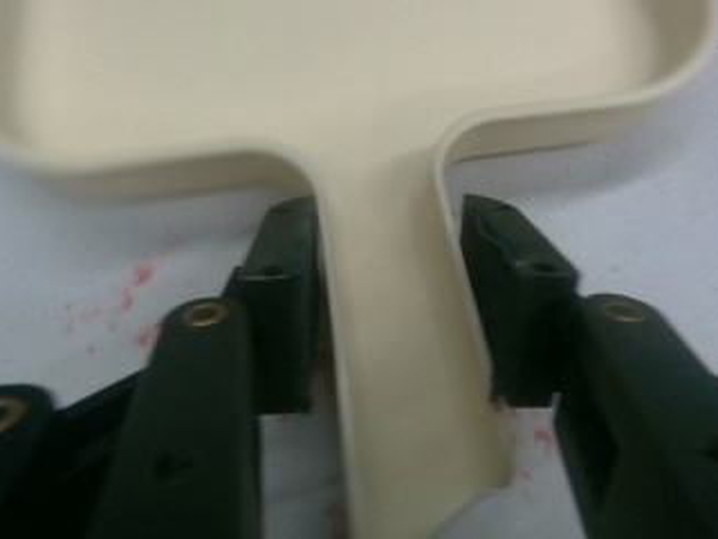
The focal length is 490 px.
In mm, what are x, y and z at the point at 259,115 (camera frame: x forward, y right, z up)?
(113, -23, 36)

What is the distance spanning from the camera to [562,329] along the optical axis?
0.07 meters

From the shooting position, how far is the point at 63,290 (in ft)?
0.35

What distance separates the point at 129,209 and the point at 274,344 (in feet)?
0.20

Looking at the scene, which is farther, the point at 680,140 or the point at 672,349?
the point at 680,140

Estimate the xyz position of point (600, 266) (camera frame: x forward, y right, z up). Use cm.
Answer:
(10.8, 5.4, 0.1)

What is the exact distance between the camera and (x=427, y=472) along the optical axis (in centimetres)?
8.7

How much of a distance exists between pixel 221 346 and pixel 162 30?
0.10 meters

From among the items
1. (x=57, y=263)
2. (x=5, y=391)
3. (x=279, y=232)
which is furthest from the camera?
(x=57, y=263)

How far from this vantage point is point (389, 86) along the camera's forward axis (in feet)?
0.38

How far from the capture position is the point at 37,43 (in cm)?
11.8

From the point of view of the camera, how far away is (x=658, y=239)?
11.1 centimetres

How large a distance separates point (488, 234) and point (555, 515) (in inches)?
2.19

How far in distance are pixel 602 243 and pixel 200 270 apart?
0.298ft

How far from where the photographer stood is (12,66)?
11.2 centimetres

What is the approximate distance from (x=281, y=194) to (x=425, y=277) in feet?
0.12

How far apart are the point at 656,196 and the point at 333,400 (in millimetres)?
89

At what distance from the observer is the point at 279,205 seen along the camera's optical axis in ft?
0.31

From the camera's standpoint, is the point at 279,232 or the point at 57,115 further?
the point at 57,115

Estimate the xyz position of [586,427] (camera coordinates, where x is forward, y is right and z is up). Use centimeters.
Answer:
(6.3, 3.0, -2.1)

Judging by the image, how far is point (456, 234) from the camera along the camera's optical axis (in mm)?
103

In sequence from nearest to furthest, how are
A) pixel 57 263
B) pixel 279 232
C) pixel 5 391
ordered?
pixel 5 391 < pixel 279 232 < pixel 57 263
